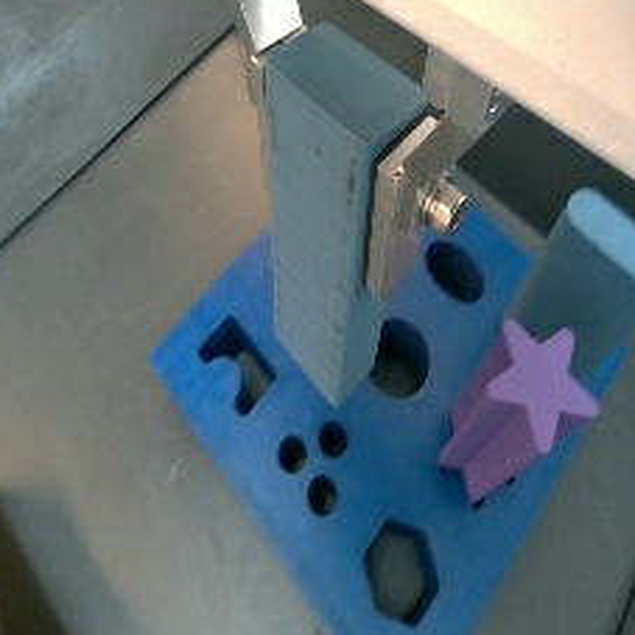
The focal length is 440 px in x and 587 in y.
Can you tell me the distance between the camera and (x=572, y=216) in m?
0.203

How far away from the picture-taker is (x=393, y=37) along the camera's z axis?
38.9 cm

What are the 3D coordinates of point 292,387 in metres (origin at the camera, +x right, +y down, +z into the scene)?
(-0.017, 0.034, 0.287)

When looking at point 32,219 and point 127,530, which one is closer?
point 127,530

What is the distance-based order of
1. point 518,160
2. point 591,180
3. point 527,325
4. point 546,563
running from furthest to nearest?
point 518,160 → point 591,180 → point 546,563 → point 527,325

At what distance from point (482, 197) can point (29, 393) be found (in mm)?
402

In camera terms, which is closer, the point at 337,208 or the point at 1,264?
the point at 337,208

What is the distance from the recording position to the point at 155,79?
0.442m

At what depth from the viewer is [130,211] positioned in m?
0.402

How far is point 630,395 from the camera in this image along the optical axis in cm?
32.4

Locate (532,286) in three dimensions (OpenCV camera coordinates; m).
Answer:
(0.122, -0.013, 0.246)

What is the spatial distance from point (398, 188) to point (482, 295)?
0.723ft

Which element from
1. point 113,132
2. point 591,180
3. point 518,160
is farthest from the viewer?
point 113,132

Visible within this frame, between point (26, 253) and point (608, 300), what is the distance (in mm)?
447

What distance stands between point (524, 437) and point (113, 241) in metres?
0.355

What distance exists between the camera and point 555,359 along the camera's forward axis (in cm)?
18.0

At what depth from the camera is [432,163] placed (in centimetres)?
10.4

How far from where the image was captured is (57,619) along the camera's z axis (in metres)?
0.294

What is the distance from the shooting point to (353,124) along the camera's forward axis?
0.108 m

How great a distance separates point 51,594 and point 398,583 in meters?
0.237

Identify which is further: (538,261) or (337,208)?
(538,261)

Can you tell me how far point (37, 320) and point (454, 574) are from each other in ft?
1.166

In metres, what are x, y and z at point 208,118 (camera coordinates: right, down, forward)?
(-0.110, -0.150, 0.434)
